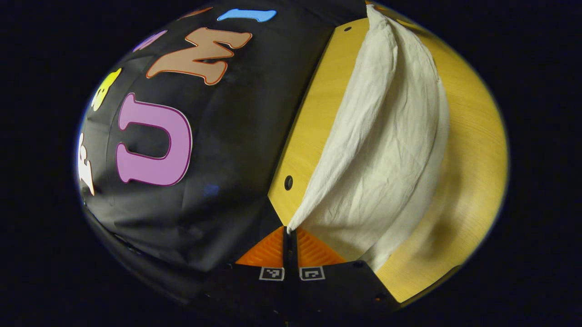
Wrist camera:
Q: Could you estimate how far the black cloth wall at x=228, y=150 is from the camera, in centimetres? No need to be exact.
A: ~47 centimetres.
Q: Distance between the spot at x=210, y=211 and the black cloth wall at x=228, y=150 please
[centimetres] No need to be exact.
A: ~28 centimetres.
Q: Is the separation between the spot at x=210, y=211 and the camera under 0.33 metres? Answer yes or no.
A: No.
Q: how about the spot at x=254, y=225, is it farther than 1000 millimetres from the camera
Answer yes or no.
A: No.
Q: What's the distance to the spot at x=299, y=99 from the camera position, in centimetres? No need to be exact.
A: ~56 centimetres.
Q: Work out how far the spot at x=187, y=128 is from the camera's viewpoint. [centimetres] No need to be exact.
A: ~36 centimetres.
